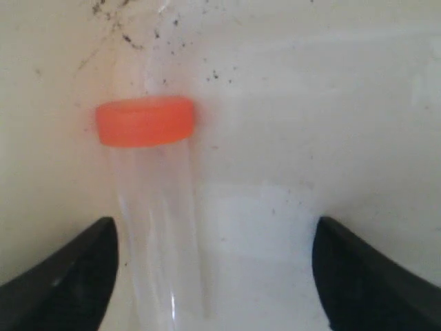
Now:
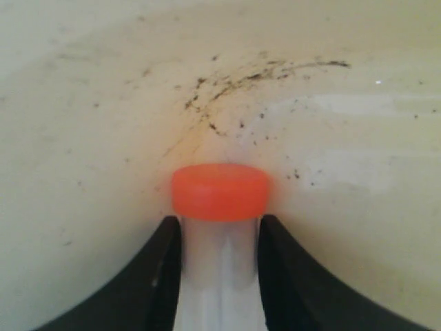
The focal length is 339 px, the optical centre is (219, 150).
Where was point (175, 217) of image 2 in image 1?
on the gripper
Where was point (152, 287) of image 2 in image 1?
on the gripper
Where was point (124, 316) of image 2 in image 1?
on the gripper
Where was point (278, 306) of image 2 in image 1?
on the gripper
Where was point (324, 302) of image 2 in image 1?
on the gripper
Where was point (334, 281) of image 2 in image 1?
on the gripper
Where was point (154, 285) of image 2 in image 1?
on the gripper
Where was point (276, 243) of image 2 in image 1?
on the gripper
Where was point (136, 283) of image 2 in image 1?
on the gripper
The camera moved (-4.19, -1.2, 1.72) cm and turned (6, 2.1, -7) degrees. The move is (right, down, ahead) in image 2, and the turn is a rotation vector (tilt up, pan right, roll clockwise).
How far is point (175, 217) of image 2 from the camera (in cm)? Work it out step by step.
In image 1: it moves with the camera, so can't triangulate
Estimated depth ≈ 11.7 cm
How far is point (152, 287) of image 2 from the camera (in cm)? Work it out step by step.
In image 1: it moves with the camera, so can't triangulate
Estimated depth ≈ 7.5 cm
